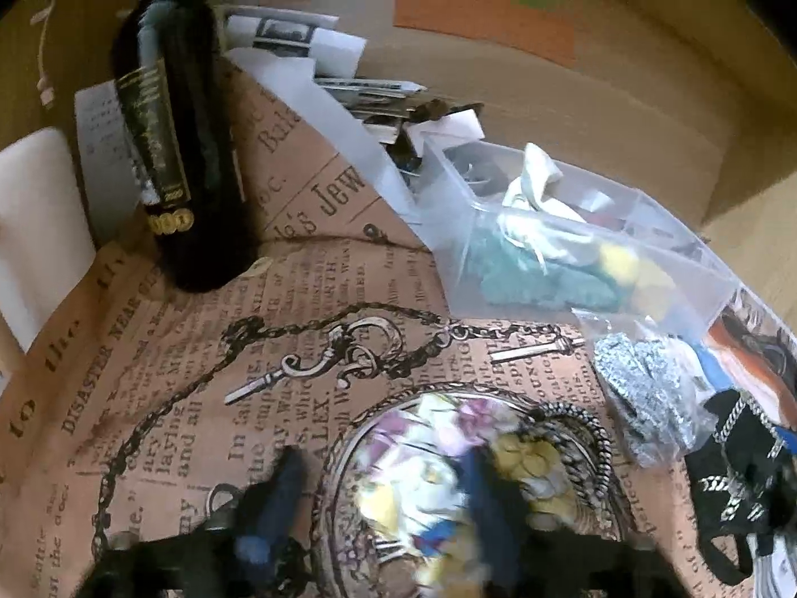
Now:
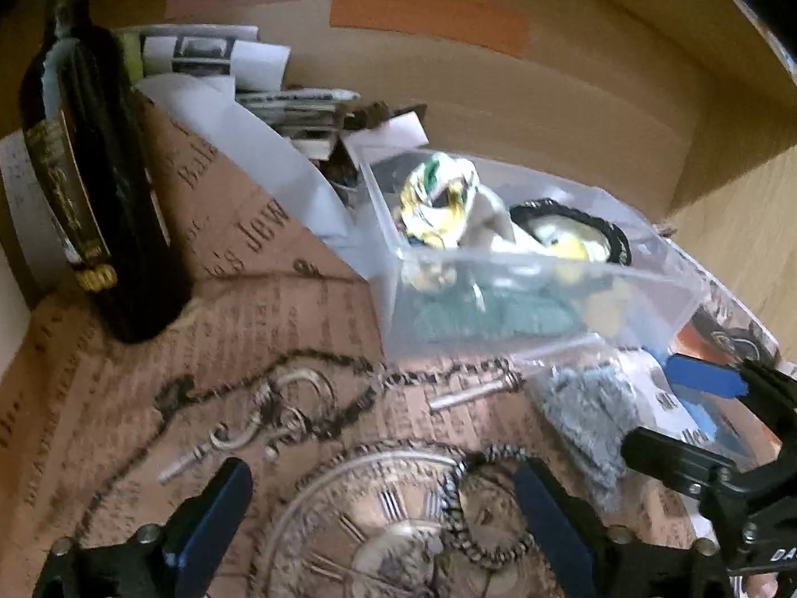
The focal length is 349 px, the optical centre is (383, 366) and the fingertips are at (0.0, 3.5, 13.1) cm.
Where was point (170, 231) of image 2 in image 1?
[245, 190]
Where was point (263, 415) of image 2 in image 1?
[336, 350]
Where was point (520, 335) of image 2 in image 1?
[570, 305]
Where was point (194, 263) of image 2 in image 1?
[264, 224]
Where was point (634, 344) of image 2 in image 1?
[671, 332]
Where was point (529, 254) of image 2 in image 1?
[585, 226]
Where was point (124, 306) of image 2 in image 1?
[197, 251]
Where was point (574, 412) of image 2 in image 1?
[622, 370]
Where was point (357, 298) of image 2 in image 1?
[421, 265]
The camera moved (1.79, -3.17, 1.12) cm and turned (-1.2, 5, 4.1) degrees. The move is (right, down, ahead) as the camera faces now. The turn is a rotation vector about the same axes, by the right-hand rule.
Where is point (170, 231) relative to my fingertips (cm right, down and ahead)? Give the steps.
Match in image 1: (245, 190)
Lens distortion: noticeable, but triangulation still works here
With the camera's turn undone = (245, 190) rotated by (1.2, -5, -4.1) degrees = (193, 185)
Parallax in y = 185 - 231 = -46 px
Pixels from centre = 185 - 366 = -181 px
Depth = (focal length · move down - pixels from centre · move ahead) / parallax = (349 · (-3.17) - (-181) · 1.12) / (-46) = (-1106.33 - (-202.72)) / (-46) = -903.61 / (-46) = 19.6 cm
Right of the camera ≈ -14.8 cm
Down from the camera ≈ -9.4 cm
From the fingertips = (right, down, depth) - fingertips = (-14.8, -9.4, 19.6) - (0.0, 3.5, 13.1) = (-14.8, -12.9, 6.5) cm
Would the fingertips close on that exact spot? no
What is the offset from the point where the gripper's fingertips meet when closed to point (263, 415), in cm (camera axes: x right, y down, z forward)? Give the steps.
Match in image 1: (336, 350)
Lens distortion: small
With the camera's turn undone = (336, 350) rotated by (1.2, -5, -4.1) degrees = (303, 347)
Parallax in y = 347 - 415 = -68 px
Pixels from centre = 347 - 366 = -19 px
Depth = (focal length · move down - pixels from centre · move ahead) / parallax = (349 · (-3.17) - (-19) · 1.12) / (-68) = (-1106.33 - (-21.28)) / (-68) = -1085.05 / (-68) = 16.0 cm
Right of the camera ≈ -5.8 cm
Down from the camera ≈ 2.4 cm
From the fingertips = (right, down, depth) - fingertips = (-5.8, 2.4, 16.0) - (0.0, 3.5, 13.1) = (-5.8, -1.1, 2.9) cm
Would the fingertips close on that exact spot? no
